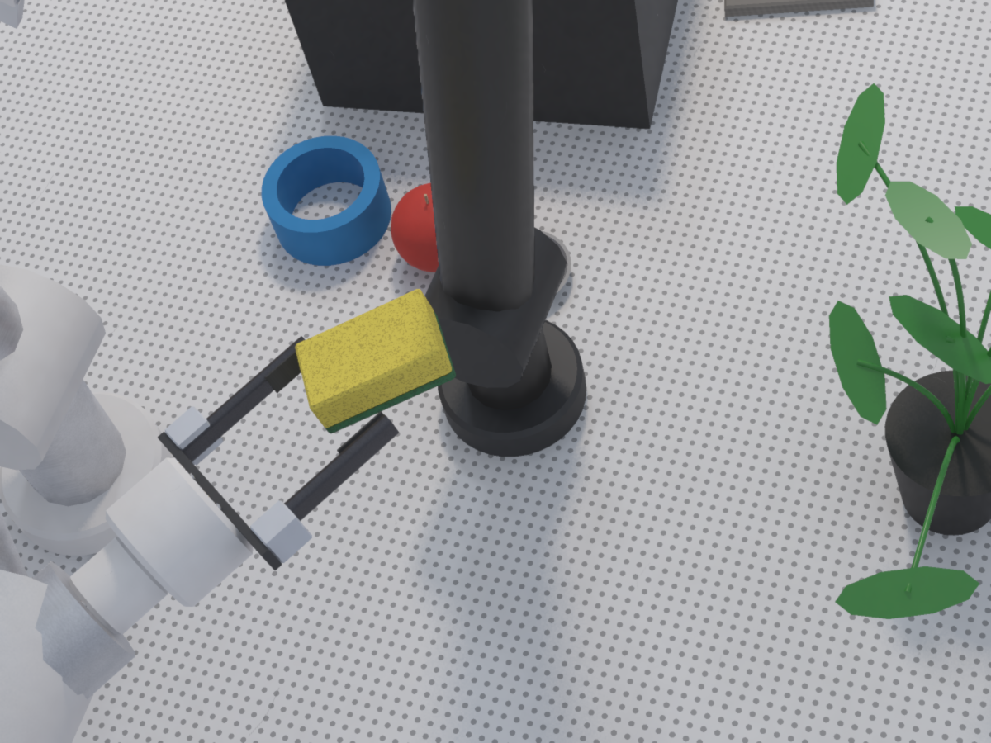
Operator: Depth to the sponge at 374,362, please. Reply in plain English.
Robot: Depth: 1.06 metres.
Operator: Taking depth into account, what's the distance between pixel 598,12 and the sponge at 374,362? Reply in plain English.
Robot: ~0.45 metres
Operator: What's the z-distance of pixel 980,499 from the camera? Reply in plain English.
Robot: Estimated at 1.17 metres.
